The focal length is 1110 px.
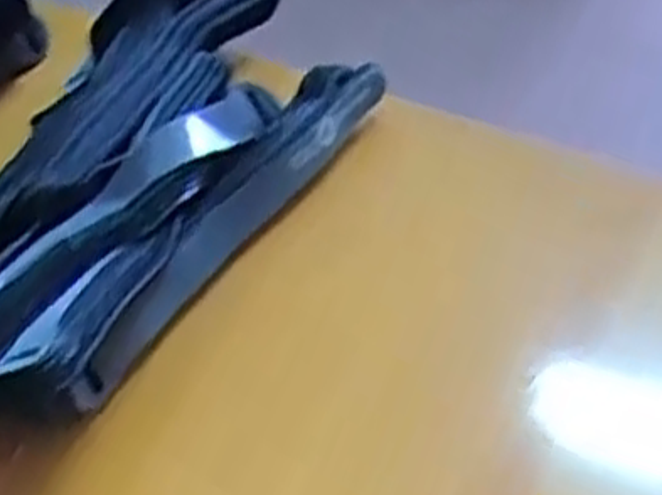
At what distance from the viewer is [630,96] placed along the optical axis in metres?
1.638

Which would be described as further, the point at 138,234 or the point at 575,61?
the point at 575,61

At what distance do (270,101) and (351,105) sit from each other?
0.115 feet

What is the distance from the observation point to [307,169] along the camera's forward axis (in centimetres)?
48.1

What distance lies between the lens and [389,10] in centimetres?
153.5

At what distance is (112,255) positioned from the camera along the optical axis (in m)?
0.416

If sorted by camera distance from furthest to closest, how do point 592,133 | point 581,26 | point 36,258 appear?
point 592,133
point 581,26
point 36,258

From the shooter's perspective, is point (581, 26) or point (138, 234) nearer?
point (138, 234)

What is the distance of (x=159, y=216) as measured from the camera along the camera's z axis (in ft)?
1.435

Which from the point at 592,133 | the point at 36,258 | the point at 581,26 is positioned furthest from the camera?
the point at 592,133

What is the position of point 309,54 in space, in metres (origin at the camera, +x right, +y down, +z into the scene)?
(-0.029, -0.274, 1.595)

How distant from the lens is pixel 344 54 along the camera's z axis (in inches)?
63.48

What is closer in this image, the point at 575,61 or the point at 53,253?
the point at 53,253

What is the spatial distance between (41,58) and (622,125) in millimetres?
1302

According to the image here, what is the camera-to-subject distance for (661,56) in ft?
5.100

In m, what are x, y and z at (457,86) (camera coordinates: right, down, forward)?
(0.191, -0.243, 1.669)

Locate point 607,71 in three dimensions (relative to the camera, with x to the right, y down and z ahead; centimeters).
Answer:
(39.7, -25.4, 156.5)

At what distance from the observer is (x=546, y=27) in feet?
5.103

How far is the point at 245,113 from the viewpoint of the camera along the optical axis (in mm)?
478

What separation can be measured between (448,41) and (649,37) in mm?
283

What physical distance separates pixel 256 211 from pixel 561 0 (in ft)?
3.716

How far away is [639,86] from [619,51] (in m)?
0.111

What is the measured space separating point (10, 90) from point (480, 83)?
119.7 cm
